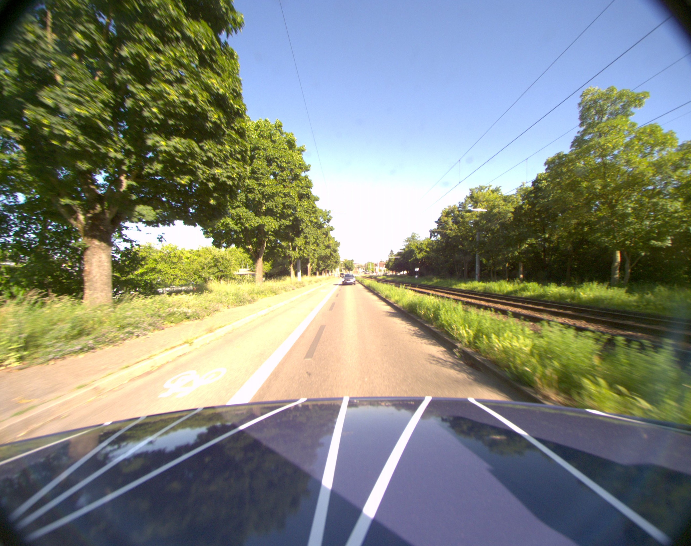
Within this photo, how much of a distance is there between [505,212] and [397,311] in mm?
21145

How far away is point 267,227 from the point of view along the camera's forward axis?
49.3 ft

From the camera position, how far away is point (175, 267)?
158 ft

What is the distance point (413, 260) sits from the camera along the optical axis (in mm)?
77356

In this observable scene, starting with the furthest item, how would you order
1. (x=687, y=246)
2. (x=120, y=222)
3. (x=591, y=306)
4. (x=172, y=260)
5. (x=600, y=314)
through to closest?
1. (x=172, y=260)
2. (x=687, y=246)
3. (x=591, y=306)
4. (x=600, y=314)
5. (x=120, y=222)

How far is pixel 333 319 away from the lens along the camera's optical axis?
8910 millimetres

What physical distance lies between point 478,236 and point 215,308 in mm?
33807

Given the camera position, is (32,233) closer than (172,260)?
Yes

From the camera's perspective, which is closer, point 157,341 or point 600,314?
point 157,341

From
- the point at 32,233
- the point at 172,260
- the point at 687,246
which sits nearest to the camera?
the point at 32,233

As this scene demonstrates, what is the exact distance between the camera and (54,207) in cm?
567

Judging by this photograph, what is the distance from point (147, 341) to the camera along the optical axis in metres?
5.95

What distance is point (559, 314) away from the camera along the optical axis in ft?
27.8

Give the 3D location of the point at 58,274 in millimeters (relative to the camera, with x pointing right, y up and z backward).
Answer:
(-11641, 43, -9802)

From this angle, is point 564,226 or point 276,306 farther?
point 564,226

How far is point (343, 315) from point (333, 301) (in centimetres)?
540

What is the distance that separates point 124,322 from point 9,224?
34.6ft

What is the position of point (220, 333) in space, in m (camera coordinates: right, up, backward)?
(-3.56, -1.62, -6.84)

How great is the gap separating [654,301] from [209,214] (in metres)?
15.9

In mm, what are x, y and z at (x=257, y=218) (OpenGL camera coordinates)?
(-6137, 3934, -16743)

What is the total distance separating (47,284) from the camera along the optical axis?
9259 millimetres

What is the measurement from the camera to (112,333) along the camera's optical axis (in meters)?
5.62

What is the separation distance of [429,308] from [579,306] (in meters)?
7.72
